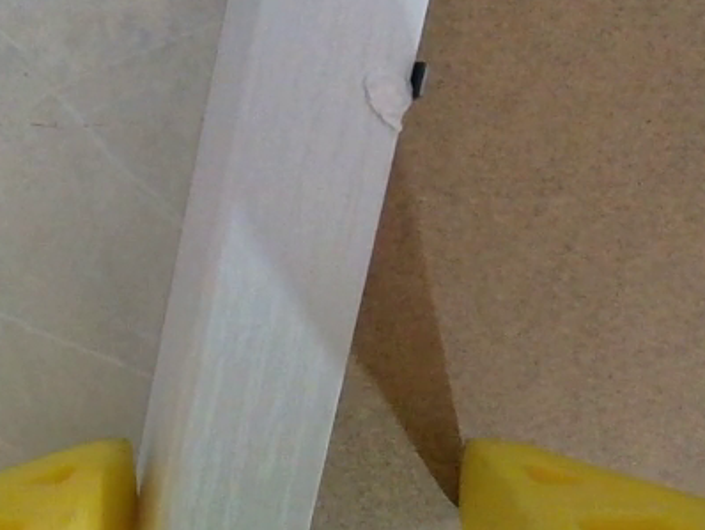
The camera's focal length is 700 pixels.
Prompt: Work out how far the spot at (580, 105) is from the camera's viewpoint.
1. 16.5 centimeters 2. 11.2 centimeters 3. 7.6 centimeters 4. 24.2 centimeters
Response: 2

Prompt: From this vantage point, how far off is the spot at (693, 483)?
1. 6.1 centimeters 2. 29.6 centimeters 3. 13.5 centimeters 4. 2.8 centimeters
Response: 3

Prompt: Check which of the spot at (443, 504) and the spot at (240, 275) is farther from the camera.
1. the spot at (240, 275) 2. the spot at (443, 504)
Response: 2

Prompt: Tell me by how much the spot at (395, 339) is farther from the camera than the spot at (257, 284).
1. 0.8 centimeters 2. 1.6 centimeters 3. 6.4 centimeters 4. 3.2 centimeters
Response: 4

Prompt: What is the Euclidean distance between the spot at (395, 339) and the spot at (693, 483)?
1. 3.1 centimeters 2. 6.7 centimeters
Response: 2

Prompt: What's the depth of the spot at (340, 171) in this frame?
1. 1.3 centimeters 2. 2.4 centimeters 3. 4.3 centimeters 4. 7.8 centimeters
Response: 4

